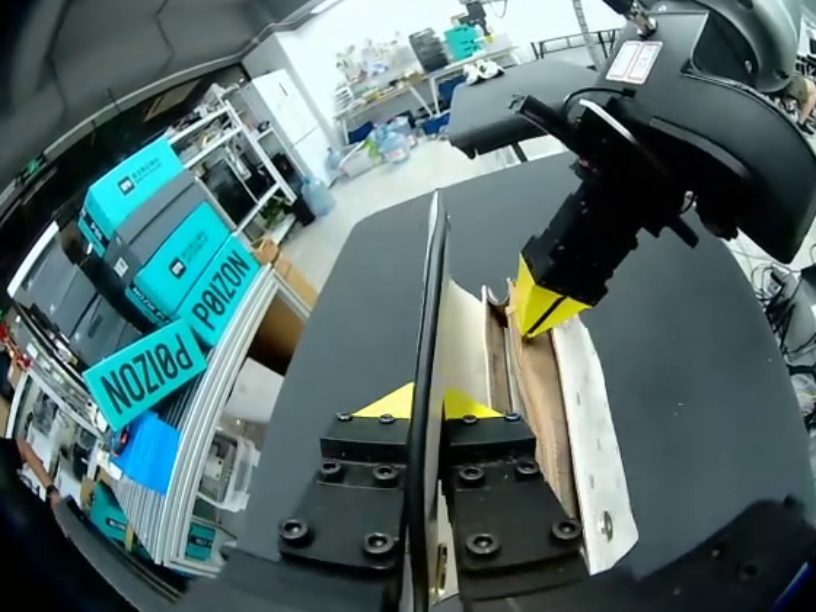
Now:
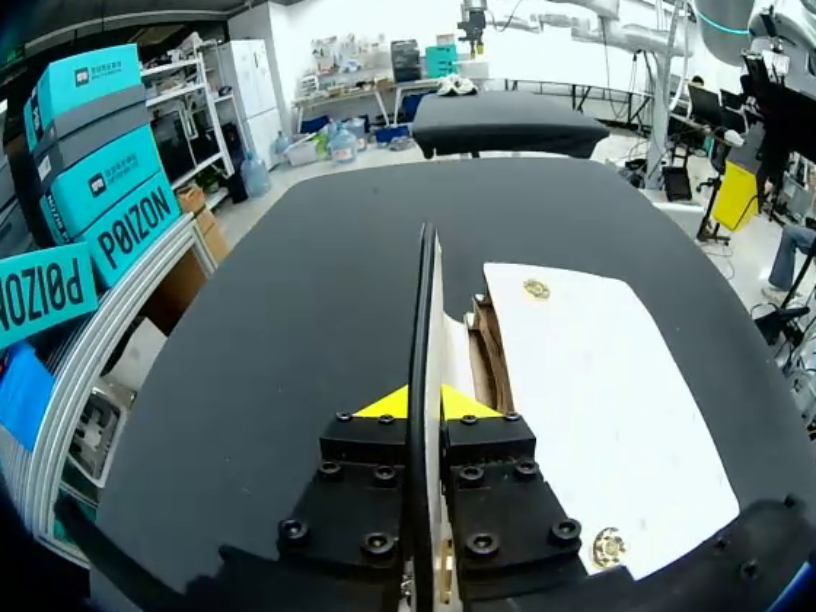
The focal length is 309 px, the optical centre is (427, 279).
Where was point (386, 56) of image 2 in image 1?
[409, 50]
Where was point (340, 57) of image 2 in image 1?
[364, 63]
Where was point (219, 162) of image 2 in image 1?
[279, 192]
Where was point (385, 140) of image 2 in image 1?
[433, 131]
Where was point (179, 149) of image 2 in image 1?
[236, 188]
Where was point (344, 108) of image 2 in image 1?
[384, 110]
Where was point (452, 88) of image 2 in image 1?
[478, 74]
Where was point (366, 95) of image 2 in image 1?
[401, 92]
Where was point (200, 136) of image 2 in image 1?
[253, 174]
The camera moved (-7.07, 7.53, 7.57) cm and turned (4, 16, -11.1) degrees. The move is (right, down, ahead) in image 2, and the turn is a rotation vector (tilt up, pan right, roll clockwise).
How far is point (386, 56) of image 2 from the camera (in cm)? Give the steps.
In image 1: (409, 50)
Lens distortion: too large to triangulate
Estimated depth ≈ 347.2 cm
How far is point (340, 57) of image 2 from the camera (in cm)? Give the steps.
In image 1: (364, 63)
Lens distortion: too large to triangulate
Estimated depth ≈ 346.4 cm
